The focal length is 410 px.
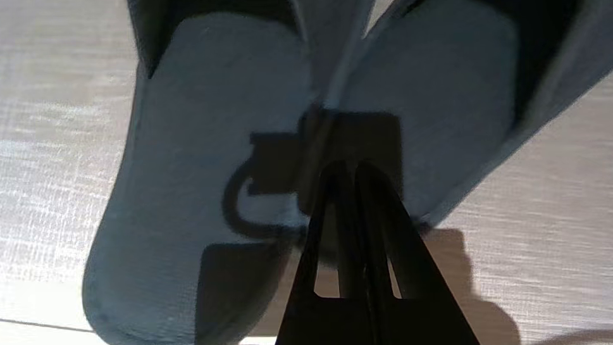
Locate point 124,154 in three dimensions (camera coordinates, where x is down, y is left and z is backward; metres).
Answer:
(-0.008, 0.082, -0.187)

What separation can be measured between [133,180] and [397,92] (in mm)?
117

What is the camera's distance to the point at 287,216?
163 millimetres

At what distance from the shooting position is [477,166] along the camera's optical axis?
17.5 centimetres

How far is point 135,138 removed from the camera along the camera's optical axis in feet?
0.601

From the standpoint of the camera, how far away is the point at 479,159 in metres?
0.175

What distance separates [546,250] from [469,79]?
87 millimetres

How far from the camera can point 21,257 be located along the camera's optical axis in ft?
0.596

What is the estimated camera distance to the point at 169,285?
0.150 meters

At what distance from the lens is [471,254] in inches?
7.24

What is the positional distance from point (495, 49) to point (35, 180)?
215 mm

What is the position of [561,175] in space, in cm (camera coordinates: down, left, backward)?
(0.1, -12.1, -19.0)

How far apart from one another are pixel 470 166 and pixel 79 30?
0.624 ft

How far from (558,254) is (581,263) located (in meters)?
0.011

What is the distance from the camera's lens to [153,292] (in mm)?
149

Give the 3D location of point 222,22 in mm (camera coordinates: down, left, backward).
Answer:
(-67, 37, -186)

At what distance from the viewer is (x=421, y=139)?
175 mm

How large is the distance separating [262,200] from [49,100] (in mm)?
114
